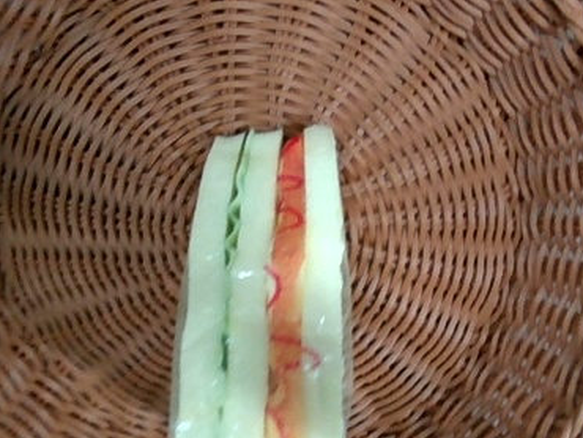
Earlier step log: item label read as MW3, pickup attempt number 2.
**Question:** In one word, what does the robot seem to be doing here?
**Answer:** Placing

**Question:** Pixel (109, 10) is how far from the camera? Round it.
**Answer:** Roughly 9 inches

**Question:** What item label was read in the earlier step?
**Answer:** The item label was read as MW3.

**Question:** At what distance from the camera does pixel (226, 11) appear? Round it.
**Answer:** Roughly 9 inches

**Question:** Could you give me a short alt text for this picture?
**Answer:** Toy sandwich over a wicker basket

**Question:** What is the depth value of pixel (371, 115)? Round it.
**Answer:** Roughly 9 inches

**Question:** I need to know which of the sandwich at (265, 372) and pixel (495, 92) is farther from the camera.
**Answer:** Pixel (495, 92)

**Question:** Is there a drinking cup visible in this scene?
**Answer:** No, there is no drinking cup in view.

